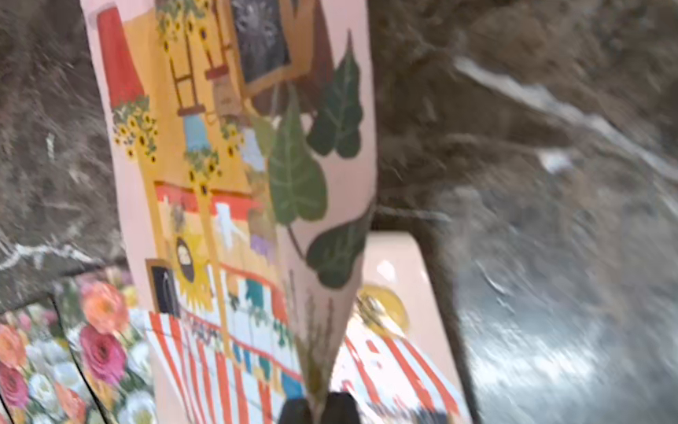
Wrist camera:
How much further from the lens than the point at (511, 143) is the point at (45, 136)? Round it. 11 cm
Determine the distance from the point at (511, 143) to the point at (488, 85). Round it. 2 cm
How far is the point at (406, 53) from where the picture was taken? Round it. 18 cm
